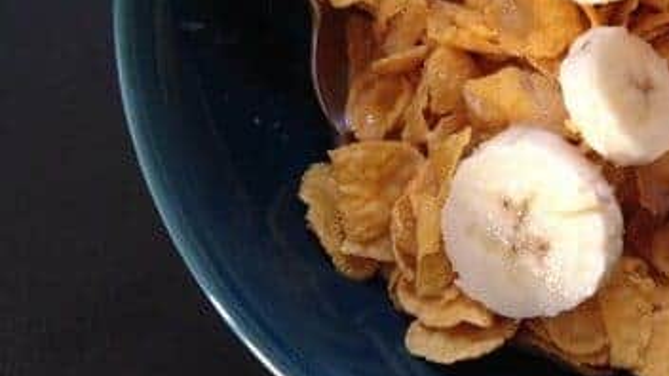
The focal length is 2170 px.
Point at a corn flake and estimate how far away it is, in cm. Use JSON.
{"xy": [371, 192], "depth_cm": 37.7}
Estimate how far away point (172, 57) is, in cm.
37.0
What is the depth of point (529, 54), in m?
0.38
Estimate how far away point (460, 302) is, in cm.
36.9
